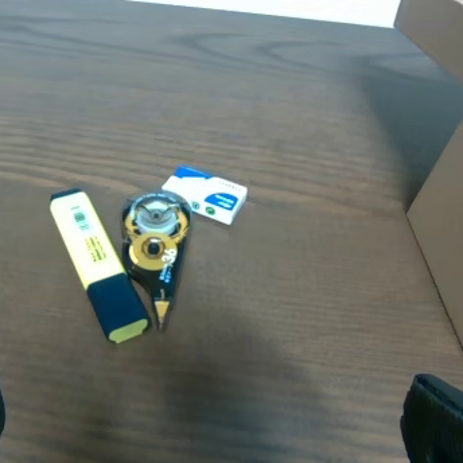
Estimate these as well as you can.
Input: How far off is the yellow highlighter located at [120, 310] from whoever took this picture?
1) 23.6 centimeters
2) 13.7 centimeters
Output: 1) 23.6 centimeters
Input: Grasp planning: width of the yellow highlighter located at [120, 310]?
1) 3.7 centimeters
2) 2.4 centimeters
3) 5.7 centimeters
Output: 2) 2.4 centimeters
